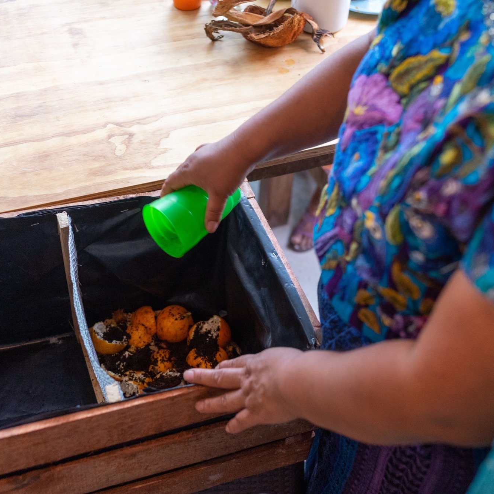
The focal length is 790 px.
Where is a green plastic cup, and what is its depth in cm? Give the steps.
Position in the image: (180, 219)
Opposite edges: (150, 235), (238, 188)
Apparent span = √((238 - 150)² + (235 - 188)²) = 100 px
True span ≈ 10.0 cm
Depth = focal length × true span / apparent span = 790 × 10.0 / 100 = 79.0 cm
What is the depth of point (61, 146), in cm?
94.8
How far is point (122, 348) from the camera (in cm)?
91.6
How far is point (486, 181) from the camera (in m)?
0.488
